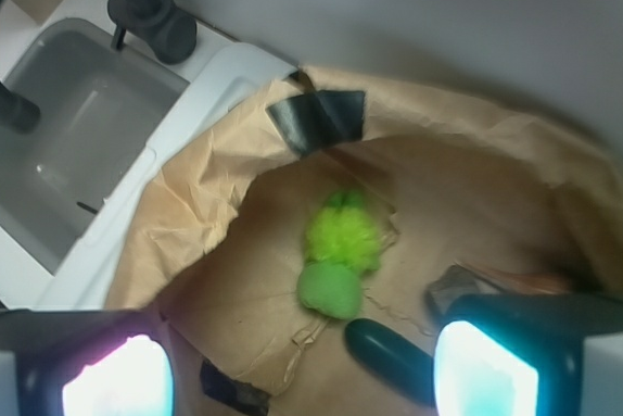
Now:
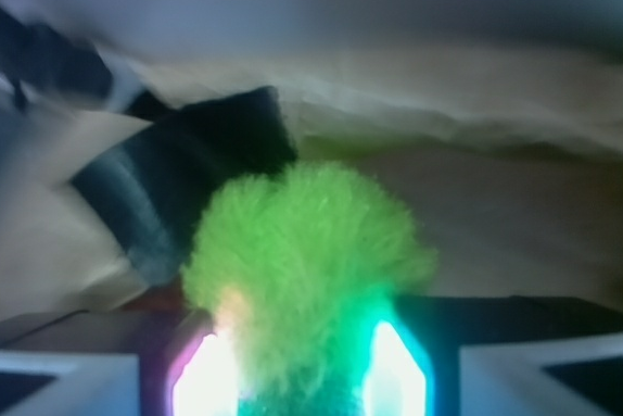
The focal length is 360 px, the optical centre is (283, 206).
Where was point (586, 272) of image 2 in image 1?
[484, 233]
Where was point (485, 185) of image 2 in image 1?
[428, 166]
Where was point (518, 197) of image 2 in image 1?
[447, 177]
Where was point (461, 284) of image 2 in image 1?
[401, 228]
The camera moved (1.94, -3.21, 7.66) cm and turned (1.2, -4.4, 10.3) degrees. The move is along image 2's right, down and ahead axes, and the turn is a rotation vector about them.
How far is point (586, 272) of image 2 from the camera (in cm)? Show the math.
Match in image 1: (484, 233)
Lens distortion: too large to triangulate
Depth ≈ 14.9 cm
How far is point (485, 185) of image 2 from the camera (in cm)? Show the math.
Match in image 1: (428, 166)
Lens distortion: small
With the camera's turn undone = (428, 166) rotated by (-1.2, 4.4, -10.3) degrees = (451, 144)
Disparity in y = 144 − 185 = -41 px
Pixels from centre = 144 − 206 = -62 px
Depth = (focal length × move down − pixels from centre × move ahead) / disparity = (360 × (-3.21) − (-62) × 7.66) / (-41) = (-1155.6 − (-474.92)) / (-41) = -680.68 / (-41) = 16.6 cm
